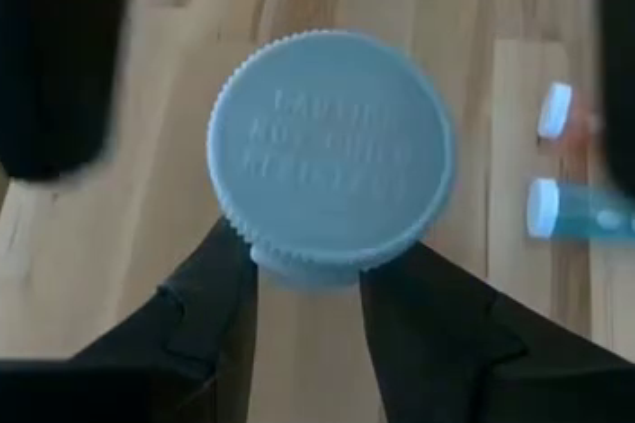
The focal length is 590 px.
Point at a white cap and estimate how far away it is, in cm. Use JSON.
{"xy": [542, 211], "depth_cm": 25.8}
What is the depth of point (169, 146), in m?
0.325
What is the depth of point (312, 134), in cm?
7.0
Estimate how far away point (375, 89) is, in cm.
7.2
